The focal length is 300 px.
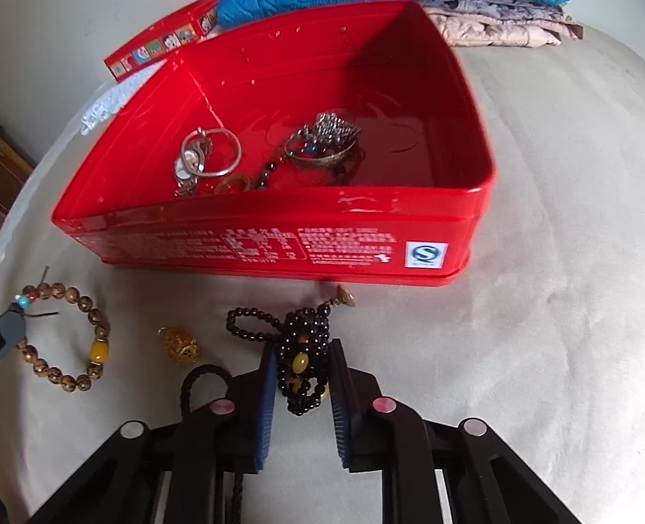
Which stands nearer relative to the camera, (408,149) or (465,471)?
(465,471)

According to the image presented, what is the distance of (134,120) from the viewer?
0.205 meters

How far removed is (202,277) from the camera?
0.552 ft

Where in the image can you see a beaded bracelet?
(323, 144)

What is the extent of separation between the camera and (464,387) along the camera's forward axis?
0.112 metres

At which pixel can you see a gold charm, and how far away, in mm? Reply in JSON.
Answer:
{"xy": [179, 345], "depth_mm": 142}

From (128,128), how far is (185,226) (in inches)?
6.59

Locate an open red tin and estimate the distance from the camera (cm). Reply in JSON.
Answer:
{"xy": [350, 251], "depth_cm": 12.0}

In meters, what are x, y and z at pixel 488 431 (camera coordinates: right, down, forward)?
(0.046, 0.045, 0.064)

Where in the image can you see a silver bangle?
(216, 154)

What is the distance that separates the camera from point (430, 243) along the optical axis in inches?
4.14

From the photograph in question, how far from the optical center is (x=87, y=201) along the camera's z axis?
0.558 feet

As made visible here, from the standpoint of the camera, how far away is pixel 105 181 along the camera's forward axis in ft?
0.609

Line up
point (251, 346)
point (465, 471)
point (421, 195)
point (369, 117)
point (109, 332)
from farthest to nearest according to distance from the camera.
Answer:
point (369, 117) → point (109, 332) → point (251, 346) → point (421, 195) → point (465, 471)

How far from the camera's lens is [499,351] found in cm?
11.5

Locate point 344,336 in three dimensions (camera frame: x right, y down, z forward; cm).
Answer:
(1.0, 3.4, 13.5)

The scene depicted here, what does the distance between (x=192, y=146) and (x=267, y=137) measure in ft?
0.197

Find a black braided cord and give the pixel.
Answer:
[187,387]

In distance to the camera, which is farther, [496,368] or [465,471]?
[496,368]

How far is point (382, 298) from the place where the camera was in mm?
139

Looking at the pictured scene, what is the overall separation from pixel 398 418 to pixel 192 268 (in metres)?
0.138

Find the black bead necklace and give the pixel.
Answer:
(304, 354)

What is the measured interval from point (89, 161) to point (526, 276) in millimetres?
292
